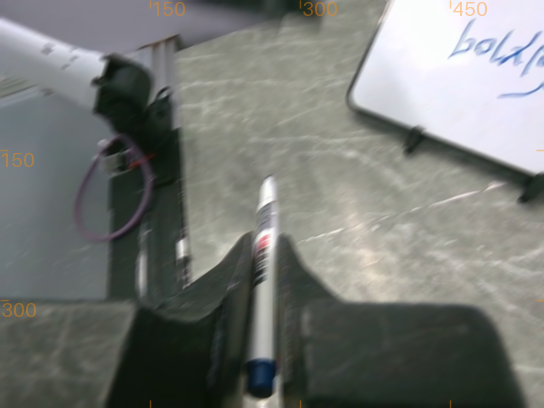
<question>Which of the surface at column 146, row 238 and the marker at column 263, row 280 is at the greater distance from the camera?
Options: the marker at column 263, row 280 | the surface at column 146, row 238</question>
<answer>the surface at column 146, row 238</answer>
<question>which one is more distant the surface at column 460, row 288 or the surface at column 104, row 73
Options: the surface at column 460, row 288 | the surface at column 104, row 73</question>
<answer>the surface at column 104, row 73</answer>
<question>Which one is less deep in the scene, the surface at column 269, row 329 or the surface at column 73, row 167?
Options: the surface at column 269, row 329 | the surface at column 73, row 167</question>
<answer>the surface at column 269, row 329</answer>
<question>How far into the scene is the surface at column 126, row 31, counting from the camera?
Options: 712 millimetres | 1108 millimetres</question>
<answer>712 millimetres</answer>
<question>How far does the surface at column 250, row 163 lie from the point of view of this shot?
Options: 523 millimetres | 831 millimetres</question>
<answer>523 millimetres</answer>
